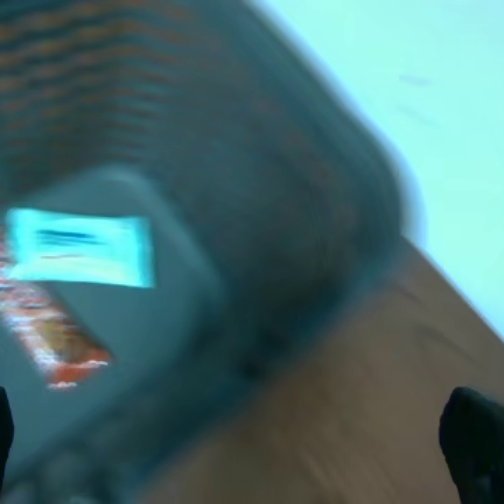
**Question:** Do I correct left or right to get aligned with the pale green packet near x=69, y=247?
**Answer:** left

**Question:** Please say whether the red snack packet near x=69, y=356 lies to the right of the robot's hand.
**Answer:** no

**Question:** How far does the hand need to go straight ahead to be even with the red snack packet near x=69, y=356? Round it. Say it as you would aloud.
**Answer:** twenty-six centimetres

